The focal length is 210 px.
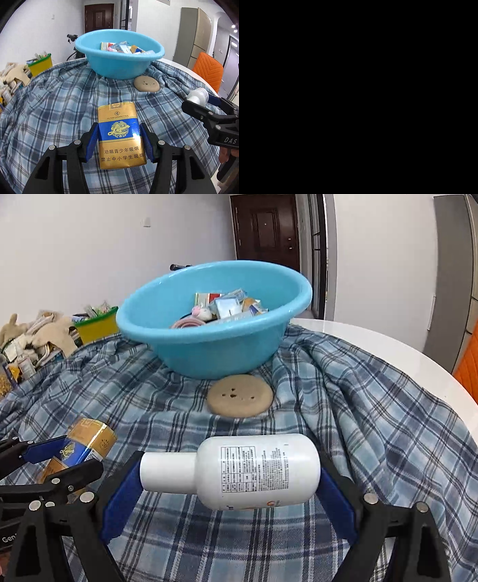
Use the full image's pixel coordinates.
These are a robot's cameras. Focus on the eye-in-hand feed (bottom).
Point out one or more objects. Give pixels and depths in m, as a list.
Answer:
- white round worktop (399, 358): 0.358 m
- white plastic bottle (246, 471): 0.087 m

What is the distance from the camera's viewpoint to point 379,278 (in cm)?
114.0

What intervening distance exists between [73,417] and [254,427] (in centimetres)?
27.4

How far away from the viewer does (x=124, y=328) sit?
0.227m

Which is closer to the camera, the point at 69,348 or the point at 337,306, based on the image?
the point at 69,348

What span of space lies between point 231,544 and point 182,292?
438 millimetres

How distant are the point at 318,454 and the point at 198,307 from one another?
0.326 m

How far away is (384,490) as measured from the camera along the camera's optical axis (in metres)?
0.129

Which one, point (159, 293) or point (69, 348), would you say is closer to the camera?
point (159, 293)

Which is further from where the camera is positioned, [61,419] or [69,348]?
[69,348]

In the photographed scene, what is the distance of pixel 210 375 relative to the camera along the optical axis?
0.967 ft

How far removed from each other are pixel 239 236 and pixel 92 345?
397.4cm

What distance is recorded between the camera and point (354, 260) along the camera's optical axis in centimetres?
112.5

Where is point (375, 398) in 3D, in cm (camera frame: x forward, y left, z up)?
(24.1, -18.5, -1.3)

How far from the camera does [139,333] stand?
211 mm

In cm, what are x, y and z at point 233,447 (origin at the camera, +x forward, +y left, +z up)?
(9.4, 0.2, -2.8)

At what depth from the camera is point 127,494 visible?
7.8 centimetres

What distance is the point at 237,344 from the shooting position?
243mm
